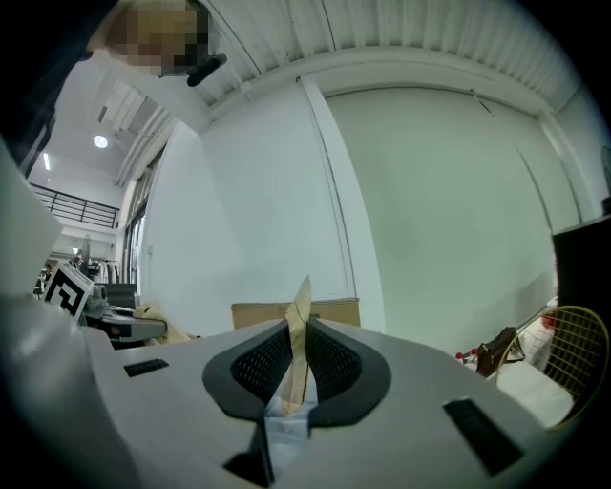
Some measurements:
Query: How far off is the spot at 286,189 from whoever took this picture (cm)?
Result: 68.0 centimetres
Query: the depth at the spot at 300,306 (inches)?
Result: 4.2 inches
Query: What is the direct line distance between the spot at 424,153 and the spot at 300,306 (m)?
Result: 1.055 metres
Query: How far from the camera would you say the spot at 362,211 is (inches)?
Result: 21.0 inches
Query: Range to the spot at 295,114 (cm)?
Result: 75.7 centimetres
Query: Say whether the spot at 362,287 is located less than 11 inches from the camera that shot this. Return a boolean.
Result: false
